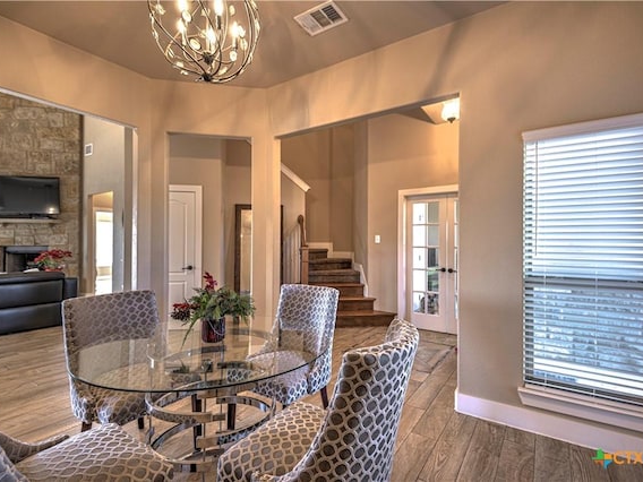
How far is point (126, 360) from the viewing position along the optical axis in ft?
6.13

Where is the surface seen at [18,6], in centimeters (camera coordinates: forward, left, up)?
(255, 221, 172)

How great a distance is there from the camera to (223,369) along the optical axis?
70.4 inches

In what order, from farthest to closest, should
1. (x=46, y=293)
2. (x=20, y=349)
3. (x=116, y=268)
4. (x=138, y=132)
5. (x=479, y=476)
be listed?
(x=116, y=268)
(x=46, y=293)
(x=20, y=349)
(x=138, y=132)
(x=479, y=476)

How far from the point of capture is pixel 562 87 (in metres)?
2.26

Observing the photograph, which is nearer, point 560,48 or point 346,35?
point 560,48

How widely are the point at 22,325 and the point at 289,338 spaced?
4915 millimetres

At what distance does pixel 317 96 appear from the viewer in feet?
11.5

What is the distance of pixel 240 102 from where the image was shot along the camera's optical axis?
12.7ft

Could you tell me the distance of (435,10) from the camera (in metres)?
2.55

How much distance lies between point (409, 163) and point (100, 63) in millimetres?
4140

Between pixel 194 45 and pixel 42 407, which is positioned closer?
pixel 194 45

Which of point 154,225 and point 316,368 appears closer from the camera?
point 316,368

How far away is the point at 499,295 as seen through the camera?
2478 millimetres

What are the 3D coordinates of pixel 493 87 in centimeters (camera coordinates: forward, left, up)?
(251, -127, 113)

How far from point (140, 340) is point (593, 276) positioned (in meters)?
2.96

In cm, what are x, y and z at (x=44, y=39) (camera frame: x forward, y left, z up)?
(291, 231, 169)

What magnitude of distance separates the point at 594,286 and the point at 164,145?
4.02 meters

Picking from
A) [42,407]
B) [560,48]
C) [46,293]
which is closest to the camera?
[560,48]

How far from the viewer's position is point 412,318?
5.46 m

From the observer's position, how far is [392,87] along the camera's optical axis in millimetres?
3003

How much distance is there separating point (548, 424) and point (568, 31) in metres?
2.61

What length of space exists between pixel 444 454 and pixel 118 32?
401cm
